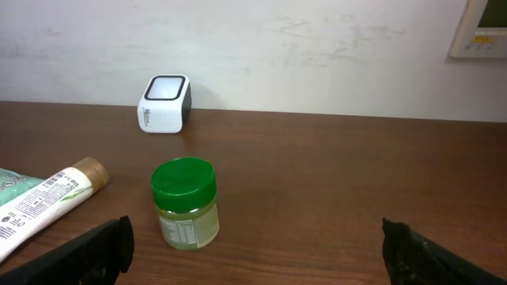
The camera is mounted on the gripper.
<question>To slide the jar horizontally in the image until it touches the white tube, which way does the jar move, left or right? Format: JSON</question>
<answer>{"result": "left"}</answer>
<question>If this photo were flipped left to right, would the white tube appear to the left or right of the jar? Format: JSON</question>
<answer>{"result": "right"}</answer>
